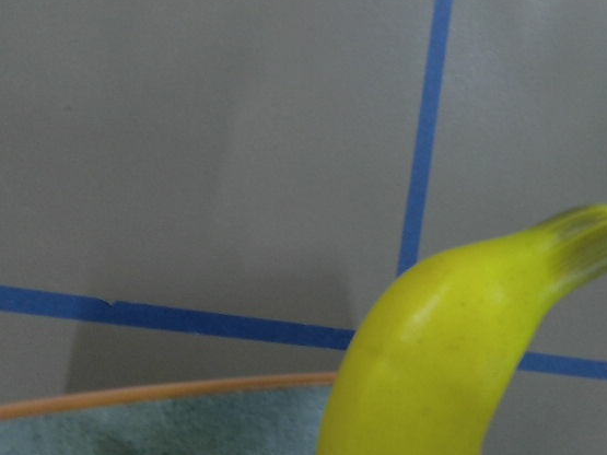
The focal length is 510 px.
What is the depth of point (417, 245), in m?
0.260
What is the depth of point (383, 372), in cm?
11.6
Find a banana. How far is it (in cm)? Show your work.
Location: (431, 360)
Edge pixels: (392, 284), (513, 373)
Size in pixels = √((513 - 392)² + (373 - 284)²) = 150 px
Physical size ≈ 3.6 cm
Depth = focal length · physical size / size in pixels = 510 · 3.6 / 150 = 12.2 cm
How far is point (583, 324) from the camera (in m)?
0.285
